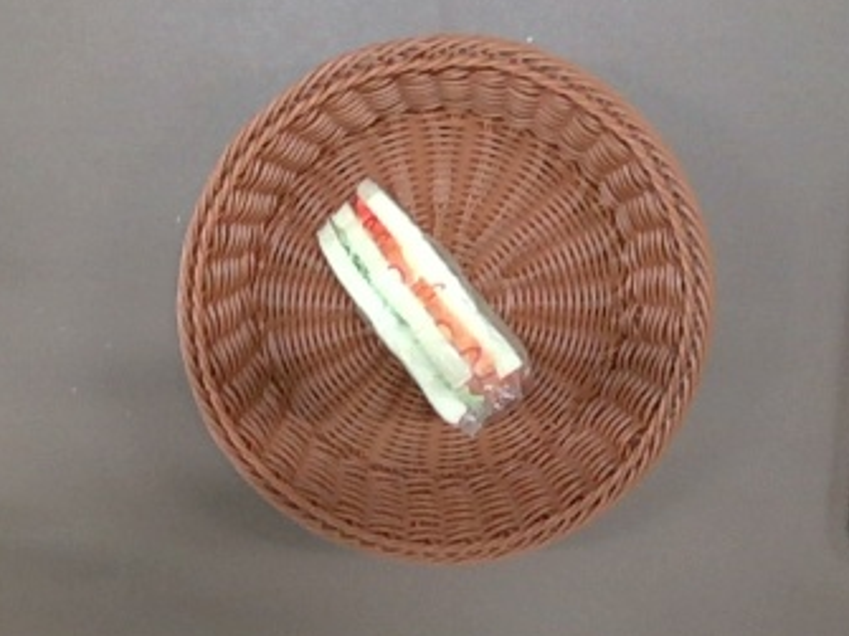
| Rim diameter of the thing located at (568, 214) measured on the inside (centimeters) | 27 cm |
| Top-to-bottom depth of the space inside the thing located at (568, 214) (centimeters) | 4 cm |
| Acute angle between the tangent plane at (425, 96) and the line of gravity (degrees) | 28 degrees |
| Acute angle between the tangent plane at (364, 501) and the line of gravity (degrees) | 34 degrees |
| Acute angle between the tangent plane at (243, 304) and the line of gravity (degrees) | 36 degrees |
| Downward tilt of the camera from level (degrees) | 80 degrees |
